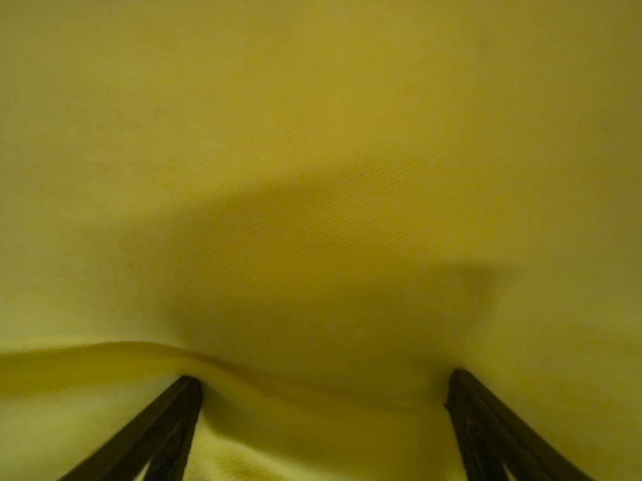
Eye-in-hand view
Q: Give me the range from the camera to the spot at (45, 192). Report lengths in metres. Number only.
A: 0.083
Q: Please tell me the depth of the spot at (86, 60) as seen from the camera. Report lengths in metres. Number only.
A: 0.078
Q: Say the depth of the spot at (260, 53). Report lengths in metres. Number only.
A: 0.082
Q: camera to the spot at (517, 409) distance pls
Report lengths in metres. Number only.
A: 0.097
Q: Give me the depth of the spot at (132, 47). Report lengths in metres. Number only.
A: 0.079
Q: How far off is the spot at (86, 60) from the spot at (132, 47), in metres? Number only.
A: 0.014
Q: Please tell me the depth of the spot at (234, 399) as seen from the camera. Report lengths in metres. Number only.
A: 0.093
